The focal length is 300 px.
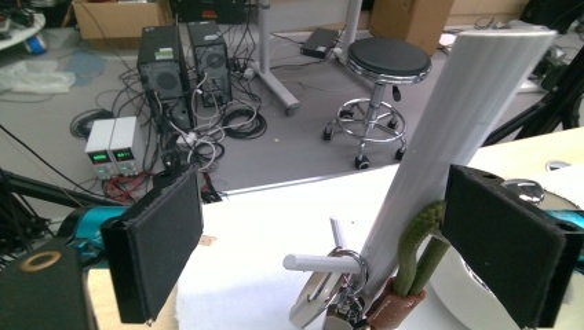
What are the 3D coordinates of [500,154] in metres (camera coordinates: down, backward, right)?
(-0.017, -0.475, 0.333)

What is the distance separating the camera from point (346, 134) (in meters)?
1.493

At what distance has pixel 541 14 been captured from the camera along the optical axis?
2.448 m

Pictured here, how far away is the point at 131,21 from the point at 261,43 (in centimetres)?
97.8

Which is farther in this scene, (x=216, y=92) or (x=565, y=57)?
(x=565, y=57)

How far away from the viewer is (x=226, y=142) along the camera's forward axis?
1.406 metres

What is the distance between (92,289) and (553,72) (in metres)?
2.427

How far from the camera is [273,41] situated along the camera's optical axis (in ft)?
7.380

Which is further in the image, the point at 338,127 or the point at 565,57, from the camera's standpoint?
the point at 565,57

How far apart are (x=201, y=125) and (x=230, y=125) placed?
14.0 centimetres

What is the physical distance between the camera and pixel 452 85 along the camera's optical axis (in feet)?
0.272

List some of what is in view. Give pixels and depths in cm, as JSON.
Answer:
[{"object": "slanted white bar", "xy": [455, 145], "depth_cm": 9.1}]

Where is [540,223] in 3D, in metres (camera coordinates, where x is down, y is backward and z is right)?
(0.011, -0.057, 0.047)

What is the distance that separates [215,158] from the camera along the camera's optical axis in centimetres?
131.7

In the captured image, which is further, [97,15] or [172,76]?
[97,15]

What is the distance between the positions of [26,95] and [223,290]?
78.52 inches

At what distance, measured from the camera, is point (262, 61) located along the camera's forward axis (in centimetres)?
168.3

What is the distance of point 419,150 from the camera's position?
100 mm
